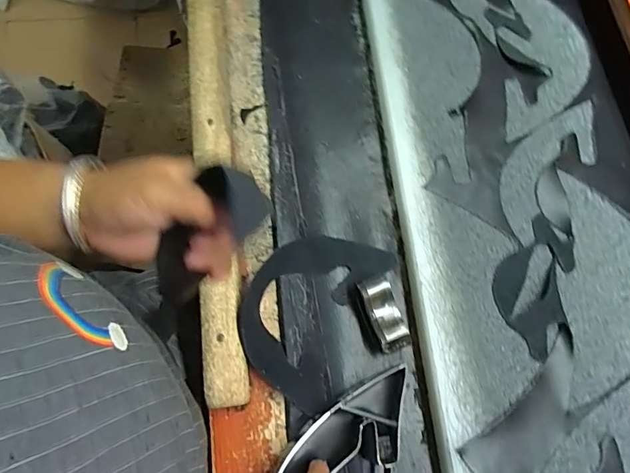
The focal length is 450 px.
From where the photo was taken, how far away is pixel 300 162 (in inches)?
20.88

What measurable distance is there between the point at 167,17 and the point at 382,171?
5.588 feet

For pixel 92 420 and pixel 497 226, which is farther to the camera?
pixel 497 226

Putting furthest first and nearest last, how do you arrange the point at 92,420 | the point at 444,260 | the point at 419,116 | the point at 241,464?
the point at 419,116 > the point at 444,260 > the point at 241,464 > the point at 92,420

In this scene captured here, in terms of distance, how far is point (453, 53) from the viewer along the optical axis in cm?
56.0

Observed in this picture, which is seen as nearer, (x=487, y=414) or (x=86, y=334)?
(x=86, y=334)

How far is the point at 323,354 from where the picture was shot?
17.94 inches

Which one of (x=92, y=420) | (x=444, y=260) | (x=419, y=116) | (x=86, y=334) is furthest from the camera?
(x=419, y=116)

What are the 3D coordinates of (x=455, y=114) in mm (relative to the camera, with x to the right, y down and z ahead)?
(168, -145, 532)

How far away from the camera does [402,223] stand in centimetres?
50.2

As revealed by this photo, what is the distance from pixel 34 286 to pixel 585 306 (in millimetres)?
492

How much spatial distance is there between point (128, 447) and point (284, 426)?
23.3 cm

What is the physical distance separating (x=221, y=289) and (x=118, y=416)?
0.214 meters

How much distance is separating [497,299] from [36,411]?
414 mm

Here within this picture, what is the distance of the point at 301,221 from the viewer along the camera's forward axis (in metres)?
0.501

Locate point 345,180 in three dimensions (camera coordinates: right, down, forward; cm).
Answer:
(3.6, -6.7, 53.5)

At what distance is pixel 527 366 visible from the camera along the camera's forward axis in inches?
17.58

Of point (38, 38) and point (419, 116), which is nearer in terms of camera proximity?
point (419, 116)

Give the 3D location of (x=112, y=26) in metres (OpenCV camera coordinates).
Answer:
(-0.848, -0.879, 1.876)

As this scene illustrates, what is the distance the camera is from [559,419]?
1.412 feet

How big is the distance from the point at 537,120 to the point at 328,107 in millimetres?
255

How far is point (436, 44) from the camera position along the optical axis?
1.838 feet

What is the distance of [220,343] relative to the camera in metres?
0.418
